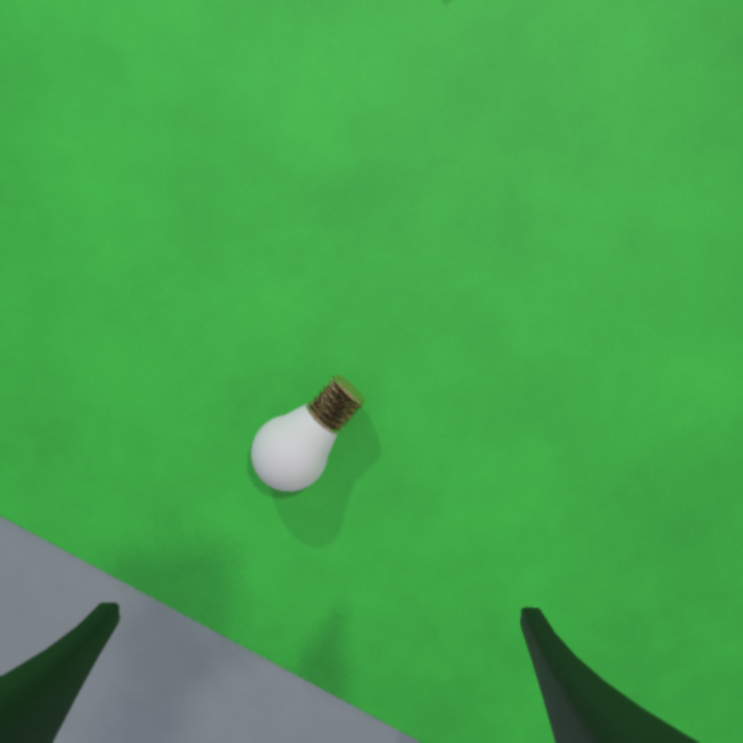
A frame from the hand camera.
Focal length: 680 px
Operator: Camera view: the surface at (678, 129) left or right of the gripper?
Robot: Right
Operator: How far must the jaws travel forward to reach the level of the bulb at (304, 437)?
Robot: 13.5 cm
Operator: Looking at the image, is the bulb at (304, 437) situated on the gripper's left or right?
Robot: Left
